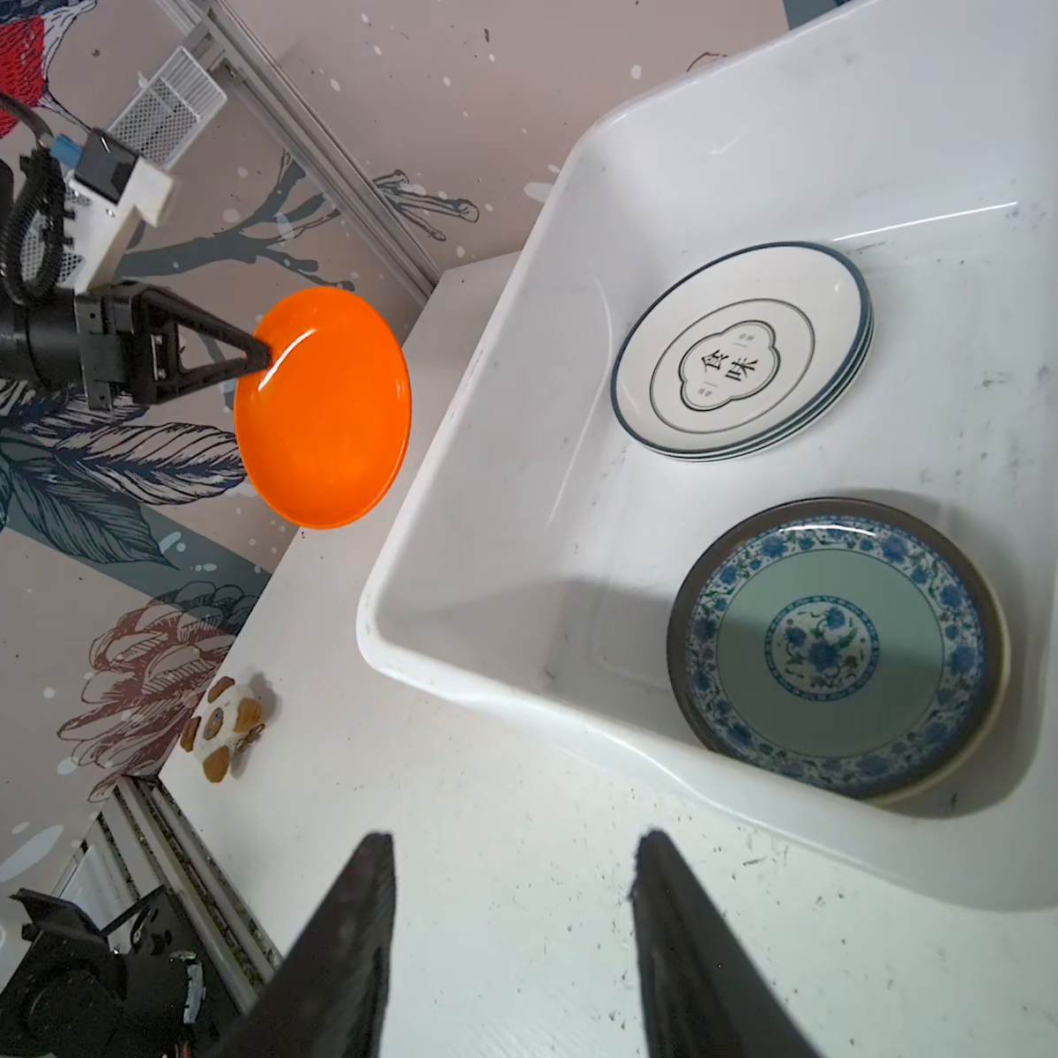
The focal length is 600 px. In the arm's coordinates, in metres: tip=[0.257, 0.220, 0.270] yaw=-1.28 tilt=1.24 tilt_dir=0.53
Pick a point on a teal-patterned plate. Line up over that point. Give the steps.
Teal-patterned plate: at (836, 622)
Spot straight below the gripper: (846, 977)
Offset right in the picture ≈ 0.046 m
Offset up in the picture ≈ 0.140 m
Picture right, in the arm's axes = (cos(yaw), sin(yaw)) = (cos(-1.28), sin(-1.28)) = (0.287, -0.958)
Picture up, in the arm's axes = (-sin(yaw), cos(yaw)) = (0.958, 0.287)
Move = offset right * picture right + offset up * picture up = 0.046 * (0.287, -0.958) + 0.140 * (0.958, 0.287) = (0.147, -0.004) m
Goal = tip + move = (0.257, 0.220) + (0.147, -0.004) = (0.404, 0.216) m
Distance to move = sqrt(0.147^2 + (-0.004)^2) = 0.147 m
Lined up before the move (within 0.02 m)? 0.147 >= 0.02, so no
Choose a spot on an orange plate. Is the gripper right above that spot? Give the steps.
Orange plate: at (324, 409)
Spot straight below the gripper: (846, 977)
Offset right in the picture ≈ -0.203 m
Offset up in the picture ≈ 0.304 m
Picture right, in the arm's axes = (cos(yaw), sin(yaw)) = (cos(-1.28), sin(-1.28)) = (0.287, -0.958)
Picture up, in the arm's axes = (-sin(yaw), cos(yaw)) = (0.958, 0.287)
Move = offset right * picture right + offset up * picture up = -0.203 * (0.287, -0.958) + 0.304 * (0.958, 0.287) = (0.233, 0.282) m
Goal = tip + move = (0.257, 0.220) + (0.233, 0.282) = (0.490, 0.502) m
Distance to move = sqrt(0.233^2 + 0.282^2) = 0.366 m
Lined up (within 0.02 m)? 0.366 >= 0.02, so no
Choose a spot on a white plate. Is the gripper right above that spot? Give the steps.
White plate: at (741, 354)
Spot straight below the gripper: (846, 977)
Offset right in the picture ≈ 0.051 m, ignoring height (the point only appears left of the landing spot because of the viewpoint)
Offset up in the picture ≈ 0.343 m
Picture right, in the arm's axes = (cos(yaw), sin(yaw)) = (cos(-1.28), sin(-1.28)) = (0.287, -0.958)
Picture up, in the arm's axes = (-sin(yaw), cos(yaw)) = (0.958, 0.287)
Move = offset right * picture right + offset up * picture up = 0.051 * (0.287, -0.958) + 0.343 * (0.958, 0.287) = (0.343, 0.050) m
Goal = tip + move = (0.257, 0.220) + (0.343, 0.050) = (0.600, 0.270) m
Distance to move = sqrt(0.343^2 + 0.050^2) = 0.347 m
Lined up (within 0.02 m)? 0.347 >= 0.02, so no
